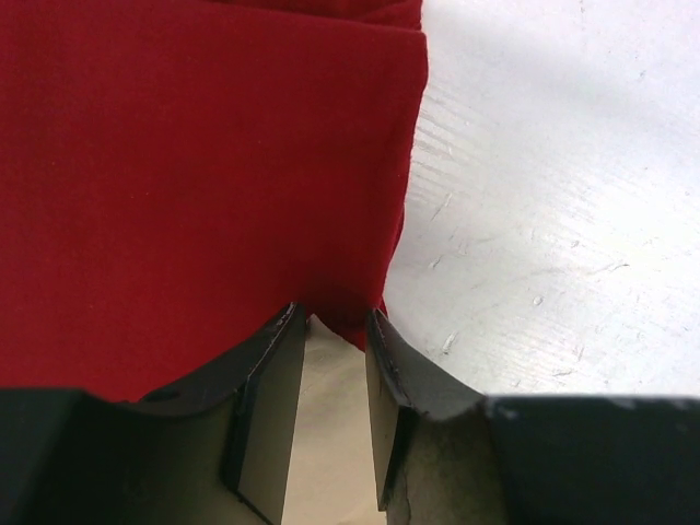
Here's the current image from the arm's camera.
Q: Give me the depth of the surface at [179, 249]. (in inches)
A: 6.1 inches
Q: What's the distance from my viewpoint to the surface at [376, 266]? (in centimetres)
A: 15.5 centimetres
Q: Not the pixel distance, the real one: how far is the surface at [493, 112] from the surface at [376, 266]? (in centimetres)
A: 7.7 centimetres
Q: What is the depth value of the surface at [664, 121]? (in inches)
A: 6.7 inches
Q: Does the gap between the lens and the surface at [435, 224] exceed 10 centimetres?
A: yes
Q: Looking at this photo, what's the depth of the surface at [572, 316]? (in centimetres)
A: 19.8 centimetres
